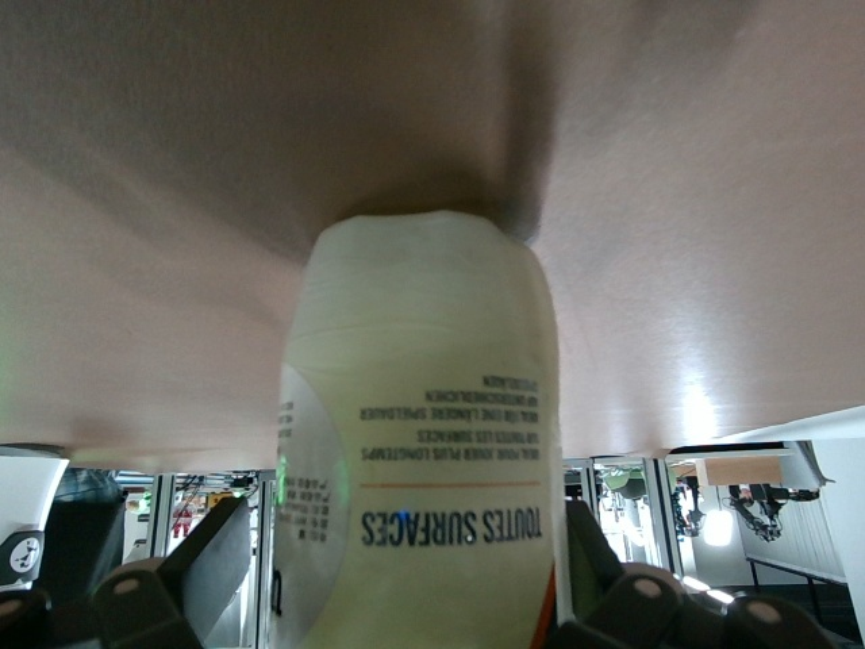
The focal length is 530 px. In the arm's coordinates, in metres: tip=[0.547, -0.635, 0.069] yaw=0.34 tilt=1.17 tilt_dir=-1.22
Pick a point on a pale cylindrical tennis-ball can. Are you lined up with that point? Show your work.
Pale cylindrical tennis-ball can: pixel (418, 434)
Where the gripper would land if lowered straight down: (395, 292)
Gap right in the picture ≈ 0.009 m
Gap up in the picture ≈ 0.065 m, after correcting for the viewing angle (in raw pixels, the point is below the landing spot)
Picture right, in the arm's axes = (cos(yaw), sin(yaw)) = (cos(0.34), sin(0.34)) = (0.943, 0.333)
Picture up, in the arm's axes = (-sin(yaw), cos(yaw)) = (-0.333, 0.943)
Move = gap right * picture right + gap up * picture up = 0.009 * (0.943, 0.333) + 0.065 * (-0.333, 0.943) = (-0.013, 0.064) m
Goal = tip + move = (0.547, -0.635) + (-0.013, 0.064) = (0.534, -0.571) m
Length of the move = sqrt((-0.013)^2 + 0.064^2) = 0.065 m
Lined up (within 0.02 m)? 0.065 >= 0.02, so no
